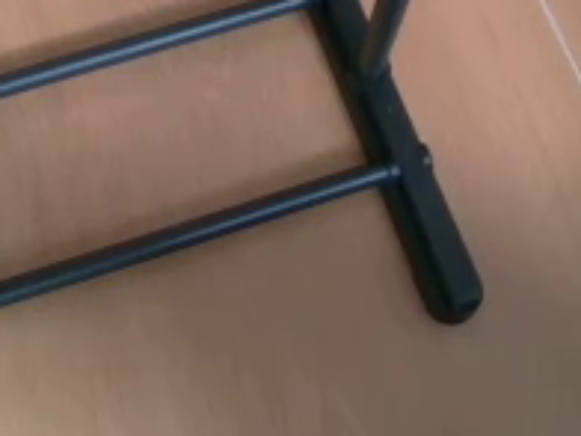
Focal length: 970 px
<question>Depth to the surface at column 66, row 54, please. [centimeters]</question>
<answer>around 80.1 centimetres</answer>
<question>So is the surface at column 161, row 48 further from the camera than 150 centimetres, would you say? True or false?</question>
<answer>false</answer>
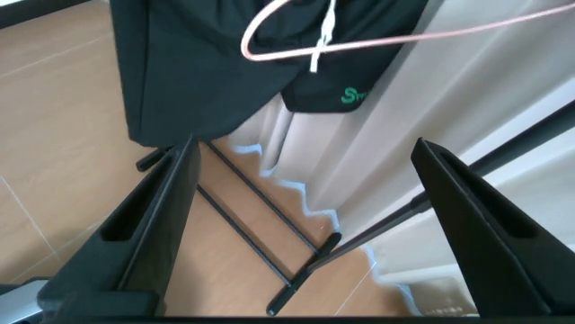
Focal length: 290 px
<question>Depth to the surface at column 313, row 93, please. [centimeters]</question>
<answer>around 63.3 centimetres</answer>
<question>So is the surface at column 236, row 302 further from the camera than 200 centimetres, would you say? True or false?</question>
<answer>false</answer>
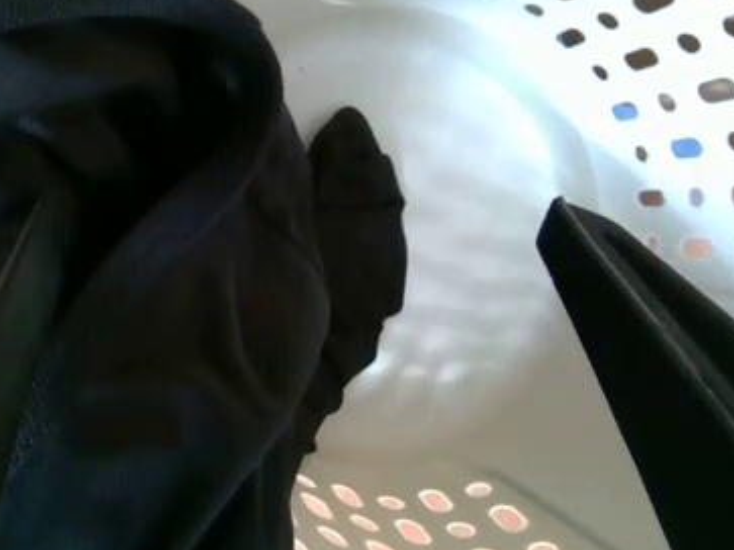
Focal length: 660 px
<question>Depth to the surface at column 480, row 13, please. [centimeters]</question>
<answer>around 42.7 centimetres</answer>
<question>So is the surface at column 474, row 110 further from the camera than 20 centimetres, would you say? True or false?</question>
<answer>true</answer>
